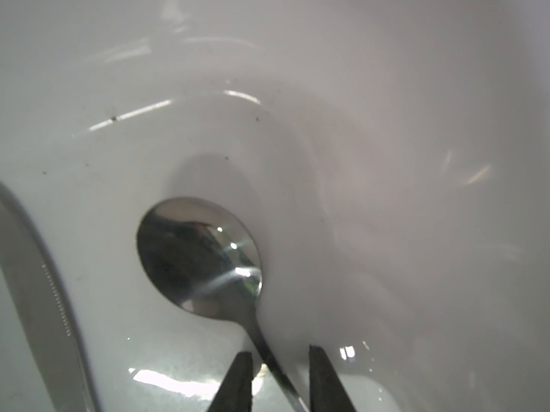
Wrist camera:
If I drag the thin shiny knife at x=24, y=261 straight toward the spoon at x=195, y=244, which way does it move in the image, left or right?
right

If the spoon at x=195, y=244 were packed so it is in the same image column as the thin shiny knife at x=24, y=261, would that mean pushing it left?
yes

